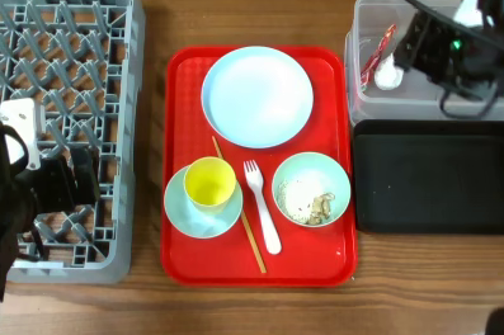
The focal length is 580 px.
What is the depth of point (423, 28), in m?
0.648
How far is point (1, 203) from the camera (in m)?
0.565
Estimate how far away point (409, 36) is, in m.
0.664
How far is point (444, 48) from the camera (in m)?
0.632
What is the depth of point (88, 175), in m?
0.659
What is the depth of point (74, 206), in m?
0.652
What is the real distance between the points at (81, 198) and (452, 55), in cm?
43.8
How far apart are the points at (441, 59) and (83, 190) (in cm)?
42.8
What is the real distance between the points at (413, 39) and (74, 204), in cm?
42.9
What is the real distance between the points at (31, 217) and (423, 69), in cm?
45.9
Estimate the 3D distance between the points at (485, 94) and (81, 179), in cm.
47.2
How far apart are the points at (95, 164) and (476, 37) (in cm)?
45.0
